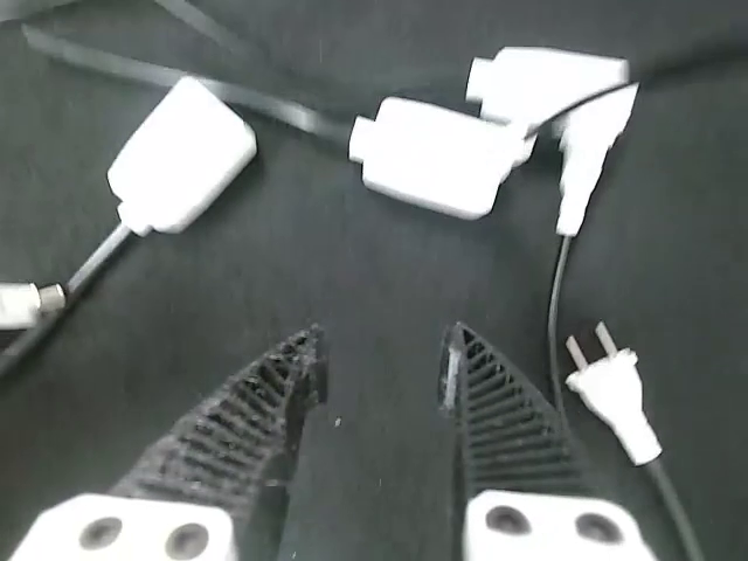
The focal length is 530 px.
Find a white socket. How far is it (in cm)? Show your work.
Pixel: (181, 152)
Opposite edges: (124, 225), (227, 105)
Size in the image = √((227 - 124)² + (225 - 105)²) = 158 px
Real size ≈ 5.9 cm
Distance = focal length × real size / size in the image = 530 × 5.9 / 158 = 19.8 cm
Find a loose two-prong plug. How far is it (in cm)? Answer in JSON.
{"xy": [613, 392], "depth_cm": 19.9}
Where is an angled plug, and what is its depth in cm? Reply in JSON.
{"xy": [544, 82], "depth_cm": 18.5}
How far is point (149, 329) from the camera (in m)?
0.207
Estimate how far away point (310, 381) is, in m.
0.121
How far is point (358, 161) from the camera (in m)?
0.209
